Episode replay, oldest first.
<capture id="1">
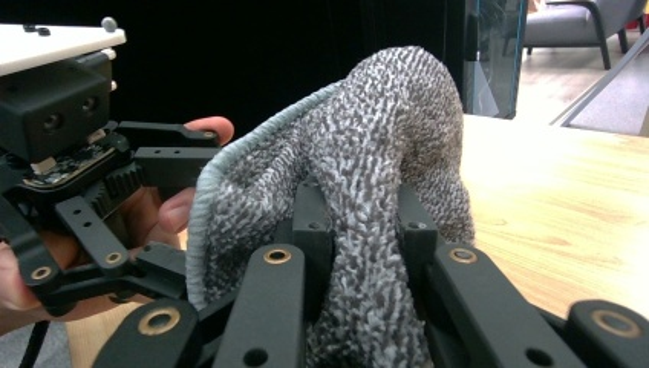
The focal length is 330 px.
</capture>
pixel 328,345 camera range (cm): 7.3
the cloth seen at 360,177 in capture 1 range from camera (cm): 8.2
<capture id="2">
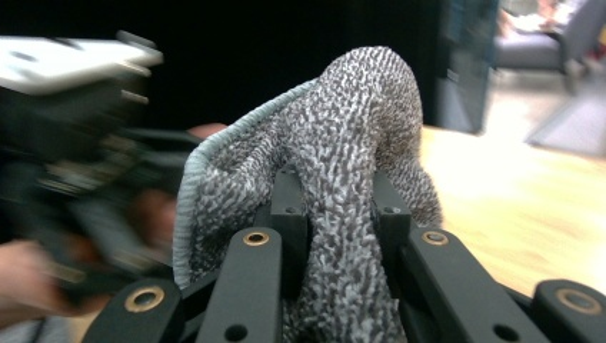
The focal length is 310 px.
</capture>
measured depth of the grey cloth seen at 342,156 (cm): 8.1
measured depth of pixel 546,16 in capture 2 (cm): 258.4
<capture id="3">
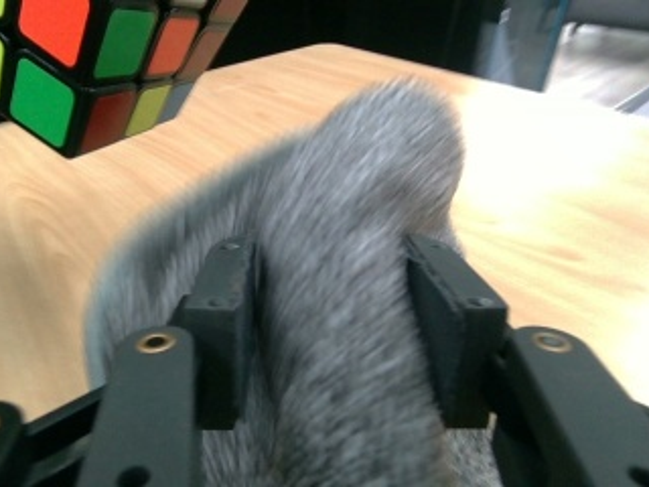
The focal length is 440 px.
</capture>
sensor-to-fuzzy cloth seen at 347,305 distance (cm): 9.4
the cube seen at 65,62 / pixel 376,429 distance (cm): 9.5
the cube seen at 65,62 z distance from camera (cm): 8.5
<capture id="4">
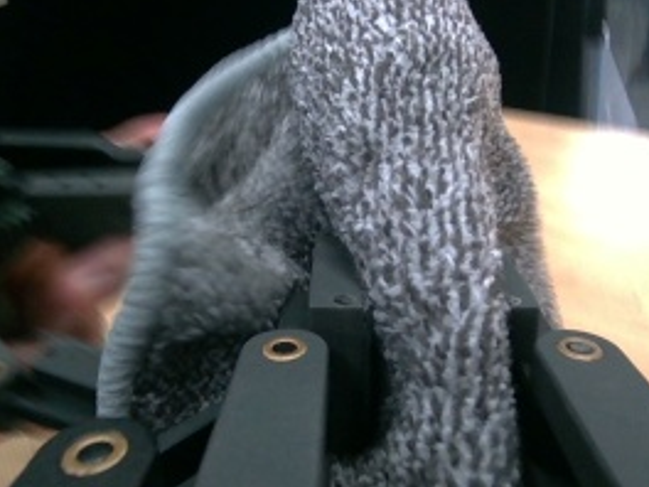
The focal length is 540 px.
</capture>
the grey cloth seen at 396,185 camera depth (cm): 8.0
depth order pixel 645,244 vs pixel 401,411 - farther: pixel 645,244
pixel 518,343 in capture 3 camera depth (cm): 7.2
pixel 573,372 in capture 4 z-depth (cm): 6.6
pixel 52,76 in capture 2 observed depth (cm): 12.3
